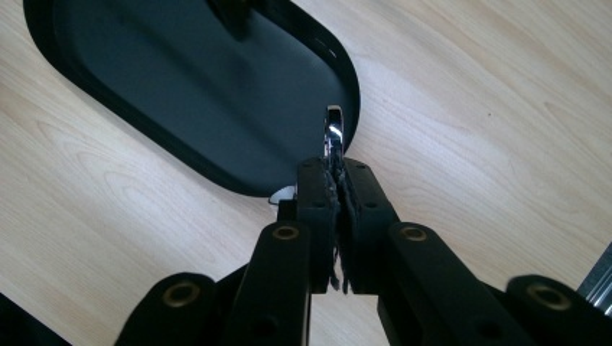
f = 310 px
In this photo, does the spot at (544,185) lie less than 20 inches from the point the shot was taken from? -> Yes.
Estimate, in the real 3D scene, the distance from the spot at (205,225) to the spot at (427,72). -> Approximately 9.5 inches.
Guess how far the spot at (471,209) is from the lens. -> Approximately 11.1 inches.
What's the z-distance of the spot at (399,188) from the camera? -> Approximately 11.0 inches.
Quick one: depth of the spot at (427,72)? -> Approximately 11.1 inches.
